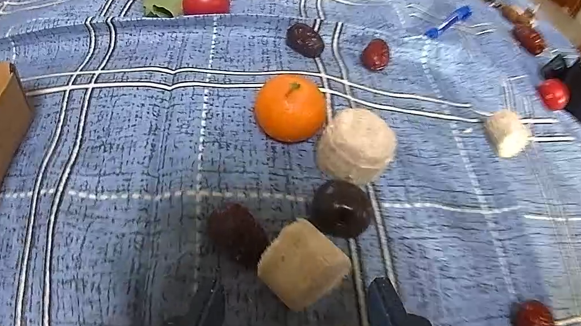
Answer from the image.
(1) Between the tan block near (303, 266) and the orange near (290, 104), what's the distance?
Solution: Approx. 7.8 cm.
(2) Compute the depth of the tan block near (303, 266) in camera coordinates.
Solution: Approx. 11.8 cm.
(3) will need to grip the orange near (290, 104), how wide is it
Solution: Approx. 3.4 cm.
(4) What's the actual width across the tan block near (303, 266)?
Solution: Approx. 2.8 cm.
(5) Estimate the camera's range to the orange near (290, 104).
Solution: Approx. 15.9 cm.
